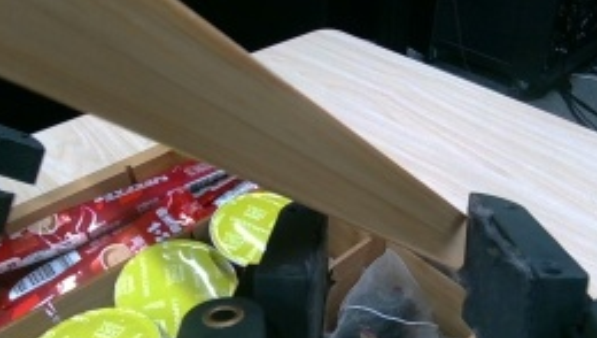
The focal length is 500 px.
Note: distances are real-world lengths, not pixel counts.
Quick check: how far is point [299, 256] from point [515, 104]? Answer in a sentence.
The 3D distance between point [299, 256] and point [515, 104] comes to 0.462m.

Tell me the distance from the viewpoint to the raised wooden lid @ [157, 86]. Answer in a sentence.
Judging by eye, the raised wooden lid @ [157, 86] is 0.050m from the camera.

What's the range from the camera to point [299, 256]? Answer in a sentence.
Seen from the camera, point [299, 256] lies at a depth of 0.075m.

